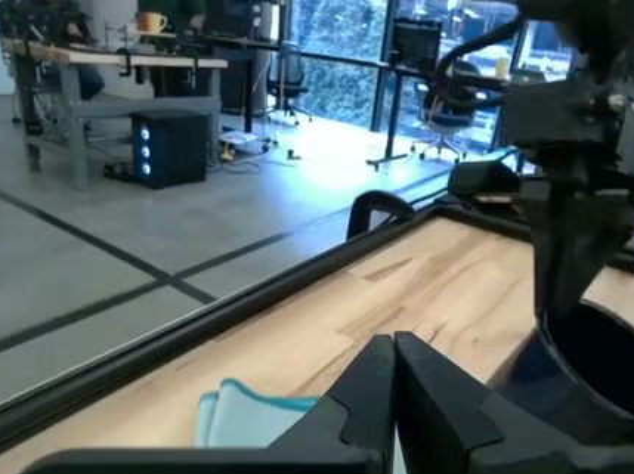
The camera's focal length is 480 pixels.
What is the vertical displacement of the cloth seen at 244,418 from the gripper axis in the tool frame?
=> Should be 0.146m down.
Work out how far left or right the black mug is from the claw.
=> 0.112m right to line up with the black mug.
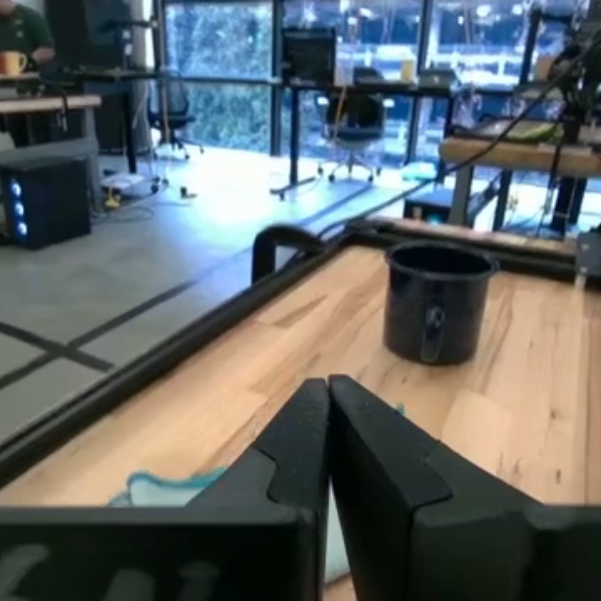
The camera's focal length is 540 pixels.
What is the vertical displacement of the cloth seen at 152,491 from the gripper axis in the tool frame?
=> Should be 0.159m down.
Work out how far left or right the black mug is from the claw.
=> 0.121m right to line up with the black mug.
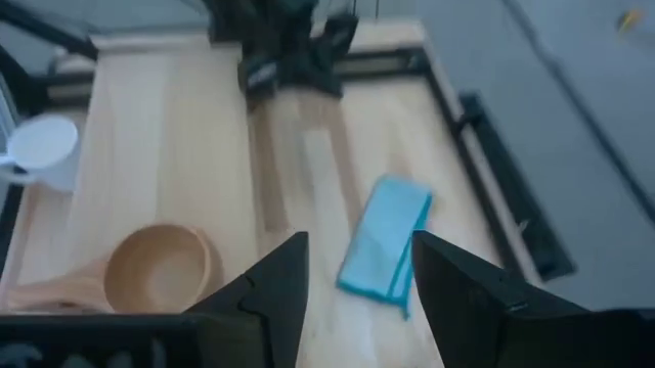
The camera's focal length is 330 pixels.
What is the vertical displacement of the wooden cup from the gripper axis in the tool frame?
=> Should be 0.128m down.
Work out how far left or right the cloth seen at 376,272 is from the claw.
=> 0.059m right to line up with the cloth.
